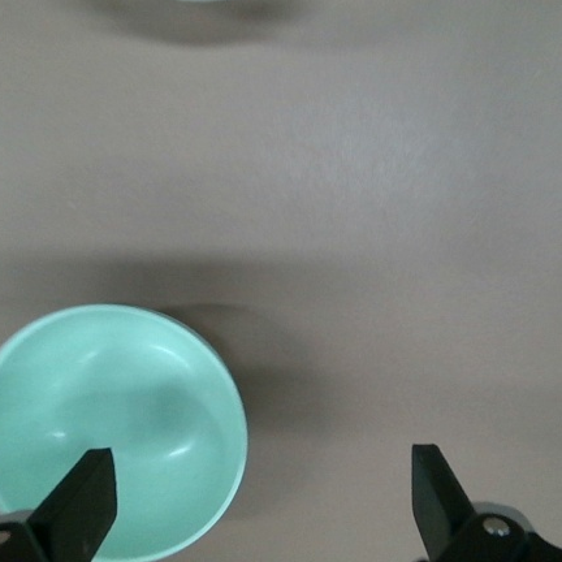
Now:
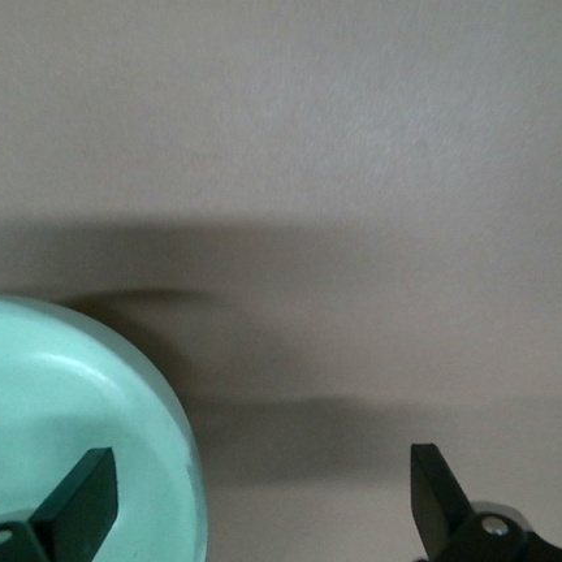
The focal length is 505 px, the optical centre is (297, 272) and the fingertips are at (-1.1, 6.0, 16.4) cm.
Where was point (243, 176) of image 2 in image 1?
[269, 232]
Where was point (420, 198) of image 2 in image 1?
[382, 246]
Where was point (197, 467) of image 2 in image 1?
[242, 425]
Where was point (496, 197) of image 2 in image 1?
[431, 245]
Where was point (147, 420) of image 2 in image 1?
[208, 392]
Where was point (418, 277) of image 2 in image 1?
[381, 297]
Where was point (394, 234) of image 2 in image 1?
[365, 269]
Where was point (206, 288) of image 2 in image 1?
[244, 303]
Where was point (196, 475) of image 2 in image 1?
[242, 430]
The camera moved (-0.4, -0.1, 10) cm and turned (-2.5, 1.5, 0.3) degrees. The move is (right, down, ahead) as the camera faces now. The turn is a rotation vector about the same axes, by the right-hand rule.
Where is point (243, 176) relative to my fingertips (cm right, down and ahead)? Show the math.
In image 1: (269, 232)
Lens distortion: small
Corrected for the turn = (269, 232) rotated by (2.5, -1.5, -0.3) degrees = (255, 210)
Shift in y = 210 - 176 = 34 px
Pixels from centre = 210 - 272 = -62 px
Depth = (focal length · move down - pixels from centre · move ahead) / shift = (505 · (-0.1) - (-62) · 10) / 34 = (-50.5 - (-620)) / 34 = 569.5 / 34 = 16.8 cm
Right of the camera = (x - centre x) · depth / focal length = (243 - 297) · 16.8 / 505 = -1.8 cm
Down from the camera = (y - centre y) · depth / focal length = (176 - 272) · 16.8 / 505 = -3.2 cm
From the fingertips = (right, down, depth) - fingertips = (-1.8, -3.2, 16.8) - (-1.1, 6.0, 16.4) = (-0.7, -9.2, 0.4) cm
Would closing now pinch that exact spot? no
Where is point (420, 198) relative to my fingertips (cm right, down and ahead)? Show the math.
In image 1: (382, 246)
Lens distortion: small
Corrected for the turn = (382, 246) rotated by (2.5, -1.5, -0.3) degrees = (369, 224)
Shift in x = 369 - 420 = -51 px
Pixels from centre = 369 - 297 = 72 px
Depth = (focal length · move right - pixels from centre · move ahead) / shift = (505 · (-0.4) - 72 · 10) / (-51) = (-202 - 720) / (-51) = -922 / (-51) = 18.1 cm
Right of the camera = (x - centre x) · depth / focal length = (420 - 297) · 18.1 / 505 = 4.4 cm
Down from the camera = (y - centre y) · depth / focal length = (198 - 272) · 18.1 / 505 = -2.7 cm
From the fingertips = (right, down, depth) - fingertips = (4.4, -2.7, 18.1) - (-1.1, 6.0, 16.4) = (5.5, -8.7, 1.7) cm
Would closing now pinch that exact spot? no
